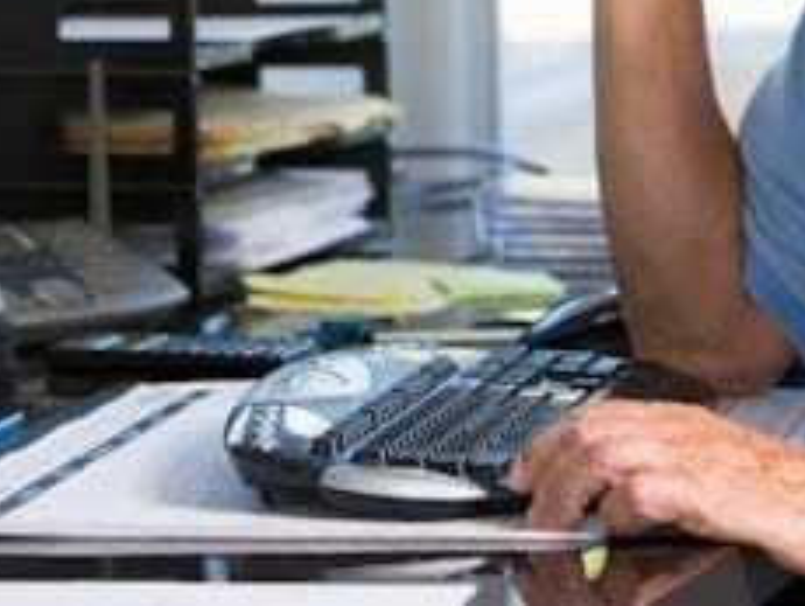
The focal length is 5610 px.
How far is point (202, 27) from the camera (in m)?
4.130
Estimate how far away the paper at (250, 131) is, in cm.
406.4
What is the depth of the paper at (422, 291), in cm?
389.1
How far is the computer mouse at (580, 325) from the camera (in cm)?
349.5
